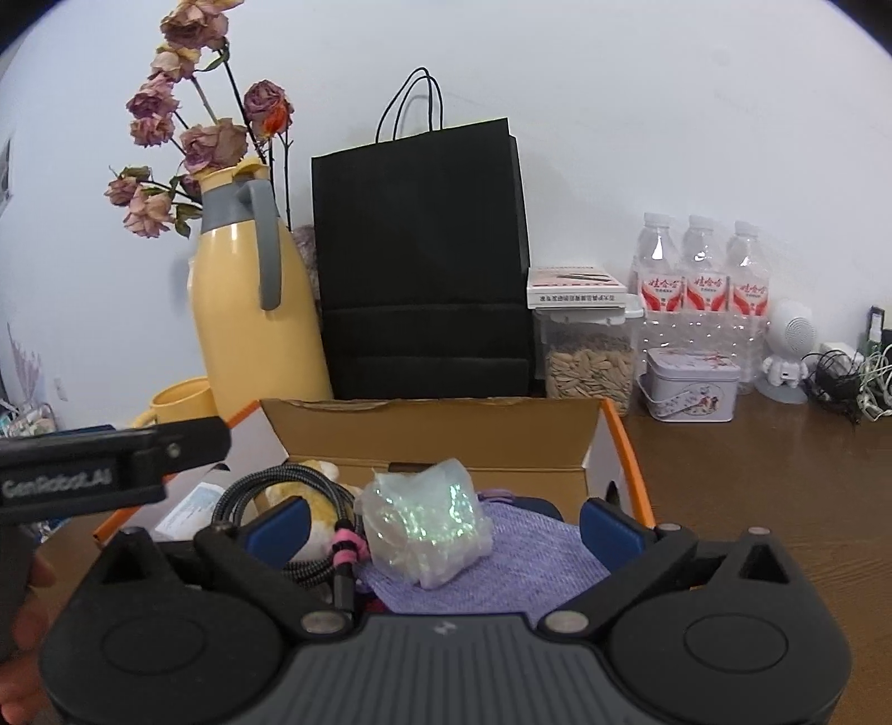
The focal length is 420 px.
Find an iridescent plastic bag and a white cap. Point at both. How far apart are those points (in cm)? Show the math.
Iridescent plastic bag: pixel (425, 522), depth ~ 17.7 cm
White cap: pixel (741, 227), depth ~ 38.8 cm
Offset across the image ~ 46.5 cm
Depth offset = 38.8 - 17.7 = 21.1 cm
Distance = sqrt(offset across the image**2 + depth offset**2) = sqrt(46.5**2 + 21.1**2) = 51.1 cm
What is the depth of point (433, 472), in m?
0.194
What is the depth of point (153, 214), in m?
0.386
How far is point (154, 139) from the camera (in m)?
0.380
